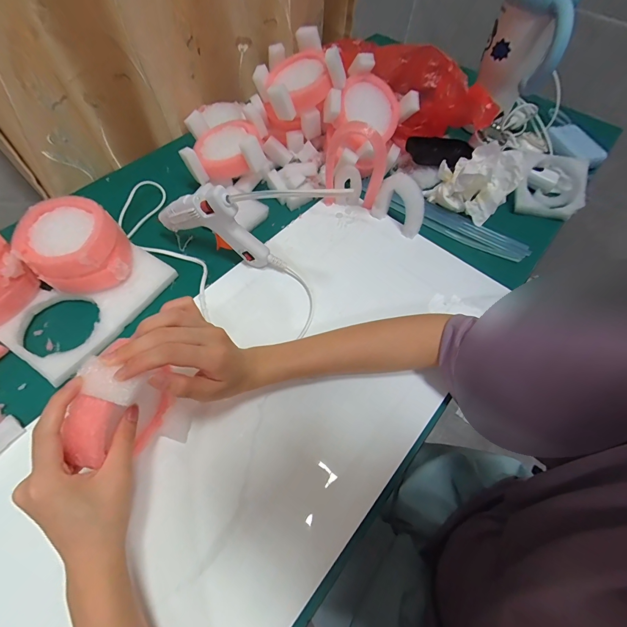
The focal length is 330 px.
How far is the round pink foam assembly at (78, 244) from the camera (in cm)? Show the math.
Endpoints: (10, 244), (130, 244)
Actual size ≈ 14.1 cm
Size in pixels = 130 − 10 = 120 px
Distance from the camera = focal length × actual size ÷ size in pixels = 330 × 14.1 ÷ 120 = 38.8 cm
